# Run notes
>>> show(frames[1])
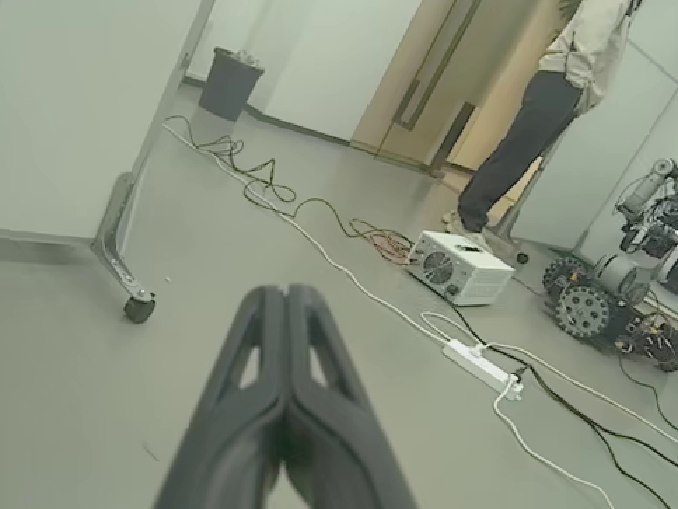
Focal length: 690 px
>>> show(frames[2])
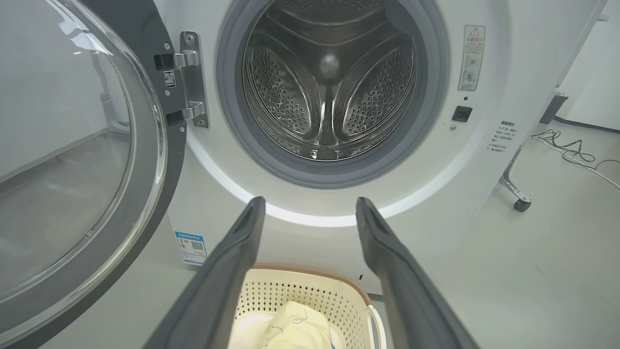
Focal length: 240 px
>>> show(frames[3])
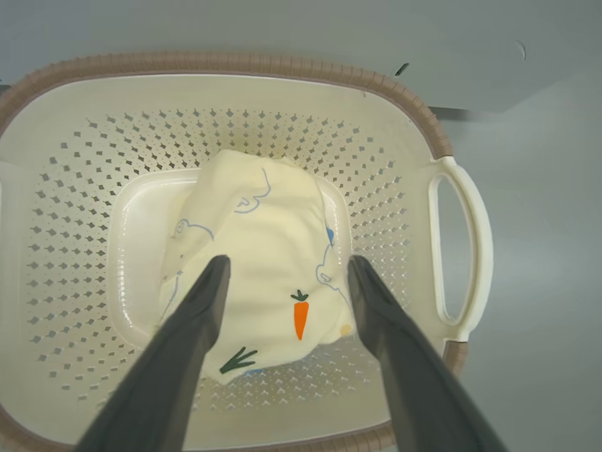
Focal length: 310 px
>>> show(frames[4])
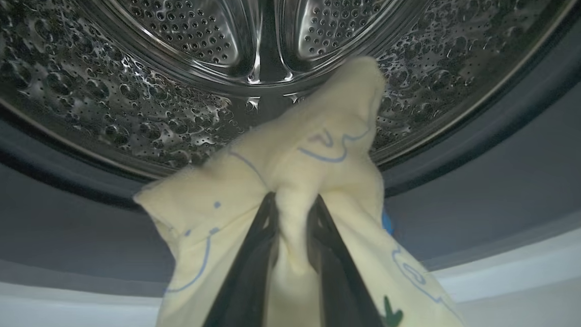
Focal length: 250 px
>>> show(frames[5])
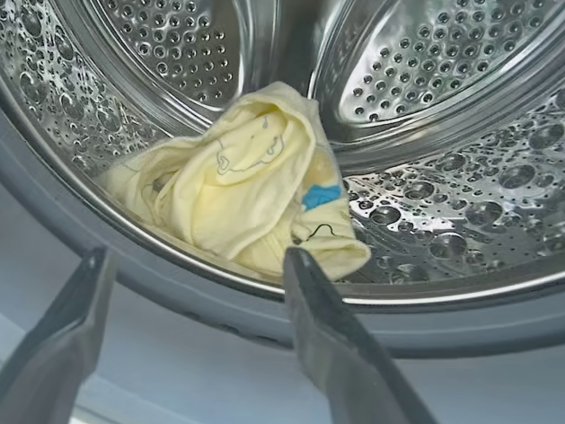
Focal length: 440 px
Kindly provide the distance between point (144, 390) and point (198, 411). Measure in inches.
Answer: 1 inch
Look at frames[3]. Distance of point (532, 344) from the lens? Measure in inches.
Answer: 14 inches
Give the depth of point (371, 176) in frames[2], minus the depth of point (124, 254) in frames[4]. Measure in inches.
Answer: 10 inches
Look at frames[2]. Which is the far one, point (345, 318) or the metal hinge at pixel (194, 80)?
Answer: point (345, 318)
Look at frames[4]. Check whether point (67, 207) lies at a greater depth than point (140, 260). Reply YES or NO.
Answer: NO
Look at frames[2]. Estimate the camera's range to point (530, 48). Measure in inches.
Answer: 10 inches
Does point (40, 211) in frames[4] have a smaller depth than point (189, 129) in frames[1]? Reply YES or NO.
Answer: YES
